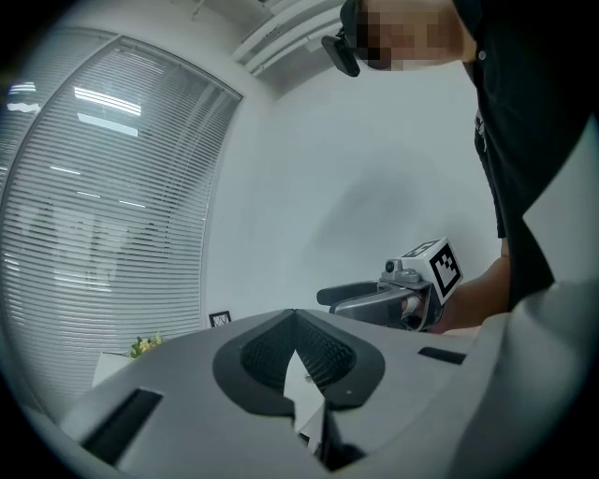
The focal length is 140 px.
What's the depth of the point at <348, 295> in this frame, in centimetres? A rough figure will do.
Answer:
Roughly 21 cm.
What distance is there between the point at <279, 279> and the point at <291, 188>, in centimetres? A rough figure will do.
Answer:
Roughly 52 cm.
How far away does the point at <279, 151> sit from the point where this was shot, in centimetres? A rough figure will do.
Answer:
Roughly 89 cm from the viewpoint.
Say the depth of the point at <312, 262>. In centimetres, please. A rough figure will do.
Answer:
65 cm, roughly.
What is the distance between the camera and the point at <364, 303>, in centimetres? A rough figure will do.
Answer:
The depth is 13 cm.
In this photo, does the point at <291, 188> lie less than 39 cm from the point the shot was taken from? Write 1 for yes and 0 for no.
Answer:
0
